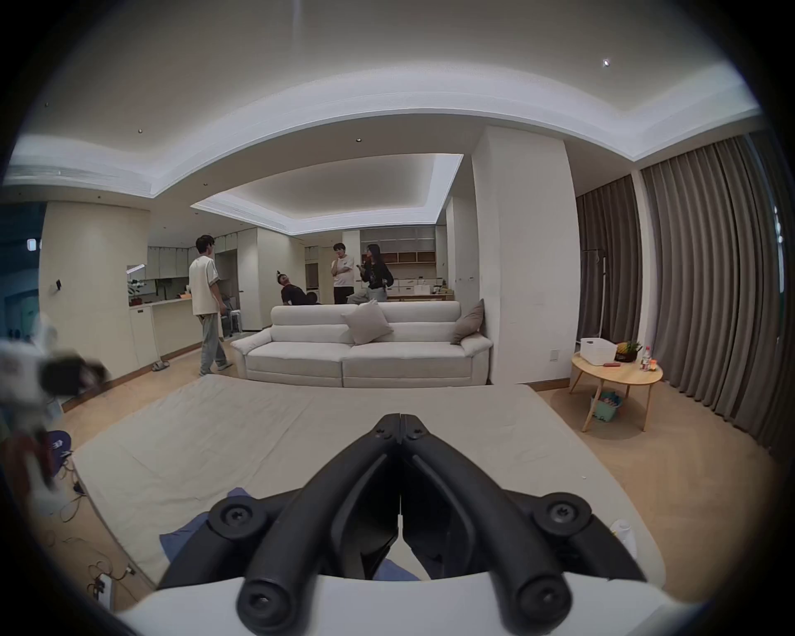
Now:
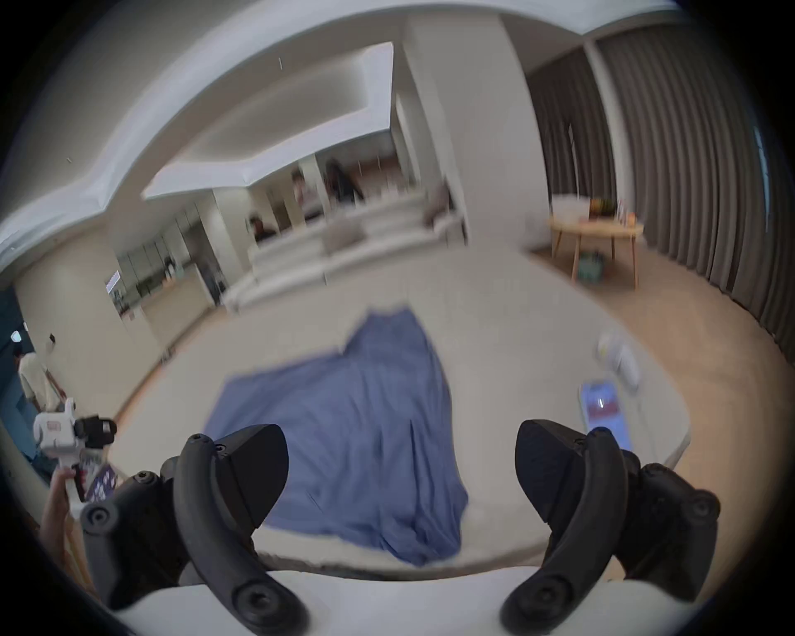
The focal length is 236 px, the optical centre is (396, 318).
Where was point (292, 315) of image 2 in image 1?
[308, 419]
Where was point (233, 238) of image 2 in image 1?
[261, 280]
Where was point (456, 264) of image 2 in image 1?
[487, 412]
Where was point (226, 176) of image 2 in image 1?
[273, 220]
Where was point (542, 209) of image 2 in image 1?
[568, 346]
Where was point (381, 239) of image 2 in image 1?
[407, 344]
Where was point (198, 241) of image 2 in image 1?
[228, 267]
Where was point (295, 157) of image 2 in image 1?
[341, 225]
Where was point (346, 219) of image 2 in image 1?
[376, 312]
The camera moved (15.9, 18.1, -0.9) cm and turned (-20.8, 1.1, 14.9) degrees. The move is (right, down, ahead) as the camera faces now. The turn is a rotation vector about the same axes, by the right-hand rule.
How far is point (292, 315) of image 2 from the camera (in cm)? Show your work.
Same point in image 1: (308, 419)
Lens distortion: too large to triangulate
Depth ≈ 100.7 cm
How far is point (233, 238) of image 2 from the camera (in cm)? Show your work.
Same point in image 1: (261, 280)
Lens distortion: too large to triangulate
Depth ≈ 424.0 cm
